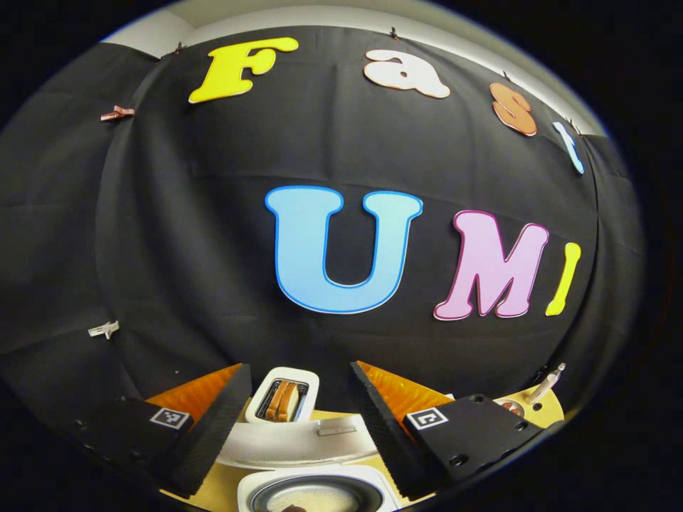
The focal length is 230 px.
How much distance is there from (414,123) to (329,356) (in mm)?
657

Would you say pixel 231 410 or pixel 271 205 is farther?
pixel 271 205

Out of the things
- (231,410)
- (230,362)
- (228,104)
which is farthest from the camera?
(230,362)

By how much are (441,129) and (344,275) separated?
456 mm

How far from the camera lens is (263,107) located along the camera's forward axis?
1.301 feet

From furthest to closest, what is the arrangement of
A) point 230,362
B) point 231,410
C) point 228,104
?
point 230,362, point 228,104, point 231,410

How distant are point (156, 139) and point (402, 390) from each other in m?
0.73

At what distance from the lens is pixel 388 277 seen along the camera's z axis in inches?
18.65

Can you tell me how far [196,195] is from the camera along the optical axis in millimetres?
423

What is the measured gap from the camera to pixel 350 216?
0.45 metres

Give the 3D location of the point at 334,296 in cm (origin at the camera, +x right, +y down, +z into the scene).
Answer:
(-1.5, 9.8, 47.4)

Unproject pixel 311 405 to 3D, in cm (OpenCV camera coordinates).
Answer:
(-4.7, 37.0, 39.0)

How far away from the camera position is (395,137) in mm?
426

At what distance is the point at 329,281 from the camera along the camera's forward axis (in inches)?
18.43

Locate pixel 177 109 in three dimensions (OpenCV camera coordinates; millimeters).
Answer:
(-415, -468, 367)

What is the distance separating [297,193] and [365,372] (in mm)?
399

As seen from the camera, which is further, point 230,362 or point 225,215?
point 230,362

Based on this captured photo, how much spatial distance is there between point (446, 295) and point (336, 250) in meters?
0.29

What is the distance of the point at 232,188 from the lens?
0.43 meters

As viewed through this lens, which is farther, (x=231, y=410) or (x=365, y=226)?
(x=365, y=226)

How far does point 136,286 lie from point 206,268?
0.798 ft

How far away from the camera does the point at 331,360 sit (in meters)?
0.50

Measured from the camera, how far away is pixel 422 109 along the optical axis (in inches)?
16.19
